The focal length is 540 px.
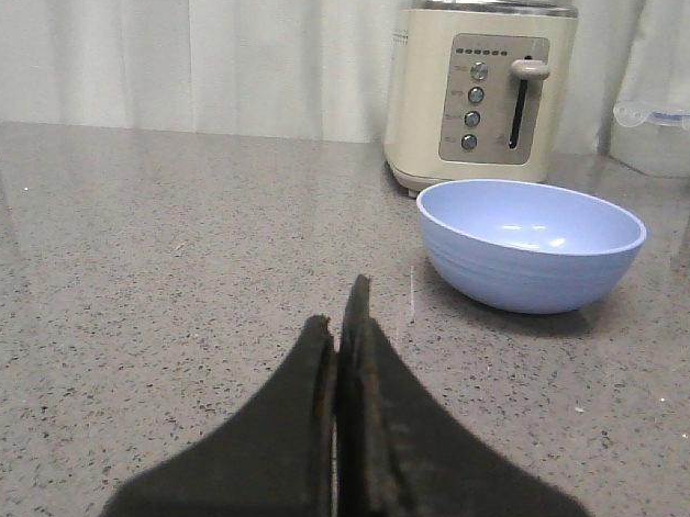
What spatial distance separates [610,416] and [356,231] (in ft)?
0.796

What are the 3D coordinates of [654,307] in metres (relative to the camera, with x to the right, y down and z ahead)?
(0.195, 0.031, 0.344)

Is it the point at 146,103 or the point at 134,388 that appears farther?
the point at 146,103

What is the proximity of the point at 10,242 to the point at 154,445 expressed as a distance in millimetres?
252

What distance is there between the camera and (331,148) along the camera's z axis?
717 millimetres

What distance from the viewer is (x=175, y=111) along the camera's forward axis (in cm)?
73.8

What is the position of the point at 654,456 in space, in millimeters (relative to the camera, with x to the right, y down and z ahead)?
(126, 80, 225)

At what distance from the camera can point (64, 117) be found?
744 mm

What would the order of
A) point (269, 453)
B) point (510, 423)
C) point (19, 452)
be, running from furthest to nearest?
point (510, 423)
point (19, 452)
point (269, 453)

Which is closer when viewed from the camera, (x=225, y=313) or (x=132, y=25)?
(x=225, y=313)

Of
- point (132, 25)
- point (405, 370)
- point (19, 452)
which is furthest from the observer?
point (132, 25)

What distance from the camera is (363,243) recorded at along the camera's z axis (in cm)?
41.8

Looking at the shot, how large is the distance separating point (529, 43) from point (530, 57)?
0.038 ft

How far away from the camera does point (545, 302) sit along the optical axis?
0.295 m

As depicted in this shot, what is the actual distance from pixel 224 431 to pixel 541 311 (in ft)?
0.869

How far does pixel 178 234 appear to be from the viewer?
1.367 ft

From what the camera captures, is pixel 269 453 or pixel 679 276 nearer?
pixel 269 453

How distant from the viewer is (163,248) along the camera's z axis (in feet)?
1.279

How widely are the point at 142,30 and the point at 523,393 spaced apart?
663 mm

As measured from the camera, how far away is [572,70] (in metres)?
0.707

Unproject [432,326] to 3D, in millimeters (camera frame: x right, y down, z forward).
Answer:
(50, 39, 310)

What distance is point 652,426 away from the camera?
0.242m

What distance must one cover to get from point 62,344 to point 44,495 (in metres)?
0.099
